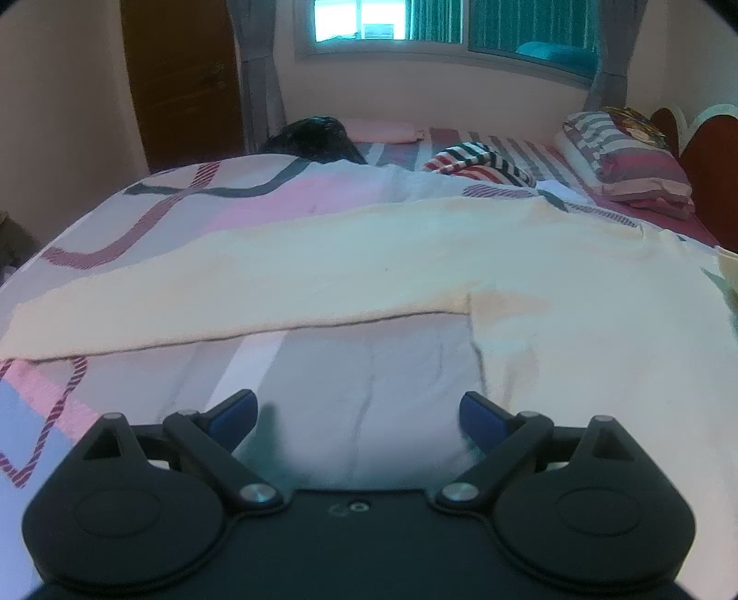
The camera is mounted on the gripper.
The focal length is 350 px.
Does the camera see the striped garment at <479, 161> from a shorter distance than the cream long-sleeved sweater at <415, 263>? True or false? False
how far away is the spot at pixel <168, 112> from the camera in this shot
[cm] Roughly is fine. Approximately 166 cm
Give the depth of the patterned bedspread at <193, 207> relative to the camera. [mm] Approximately 325 mm
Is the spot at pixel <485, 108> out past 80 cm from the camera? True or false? True
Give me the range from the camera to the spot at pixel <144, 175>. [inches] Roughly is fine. Approximately 78 in
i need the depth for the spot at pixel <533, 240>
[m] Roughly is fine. Approximately 0.28 m
